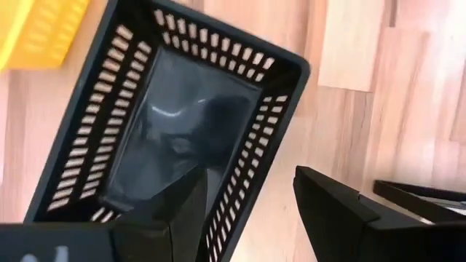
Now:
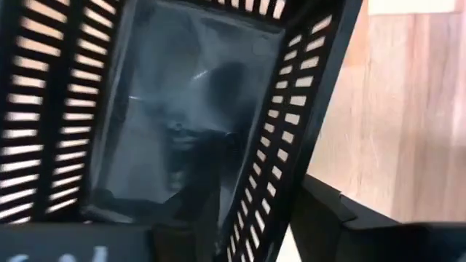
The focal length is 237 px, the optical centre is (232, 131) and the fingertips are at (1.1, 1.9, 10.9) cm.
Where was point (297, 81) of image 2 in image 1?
[269, 118]
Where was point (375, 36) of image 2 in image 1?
[321, 99]
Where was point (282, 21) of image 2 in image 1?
[261, 83]
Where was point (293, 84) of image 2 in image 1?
[266, 120]
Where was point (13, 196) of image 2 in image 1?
[65, 184]
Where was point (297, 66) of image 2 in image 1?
[269, 110]
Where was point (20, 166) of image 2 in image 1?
[75, 162]
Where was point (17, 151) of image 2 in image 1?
[75, 151]
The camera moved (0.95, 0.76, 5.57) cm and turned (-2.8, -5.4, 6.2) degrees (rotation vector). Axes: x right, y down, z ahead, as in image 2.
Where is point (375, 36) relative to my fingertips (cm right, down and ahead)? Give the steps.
Same point in image 1: (321, 99)
Lens distortion: small
Without the rotation = (321, 99) rotated by (2.8, 5.4, -6.2) degrees = (344, 74)
Parallax in y = 74 − 36 = 38 px
Pixels from centre = 74 − 131 = -57 px
Depth = (focal length × move down − pixels from centre × move ahead) ÷ parallax = (237 × 0.76 − (-57) × 5.57) ÷ 38 = (180.12 − (-317.49)) ÷ 38 = 497.61 ÷ 38 = 13.1 cm
Right of the camera ≈ 8.0 cm
Down from the camera ≈ -5.4 cm
From the fingertips = (right, down, depth) − fingertips = (8.0, -5.4, 13.1) − (1.1, 1.9, 10.9) = (6.9, -7.3, 2.2) cm
Between the fingers? no
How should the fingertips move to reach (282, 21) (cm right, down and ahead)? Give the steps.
Same point in image 1: (261, 83)
Lens distortion: small
Without the rotation = (261, 83) rotated by (2.8, 5.4, -6.2) degrees = (278, 66)
Parallax in y = 66 − 21 = 45 px
Pixels from centre = 66 − 131 = -65 px
Depth = (focal length × move down − pixels from centre × move ahead) ÷ parallax = (237 × 0.76 − (-65) × 5.57) ÷ 45 = (180.12 − (-362.05)) ÷ 45 = 542.17 ÷ 45 = 12.0 cm
Right of the camera = (x − centre x) × depth ÷ focal length = (282 − 232) × 12.0 ÷ 237 = 2.5 cm
Down from the camera = (y − centre y) × depth ÷ focal length = (21 − 131) × 12.0 ÷ 237 = -5.6 cm
From the fingertips = (right, down, depth) − fingertips = (2.5, -5.6, 12.0) − (1.1, 1.9, 10.9) = (1.4, -7.5, 1.1) cm
Between the fingers? no
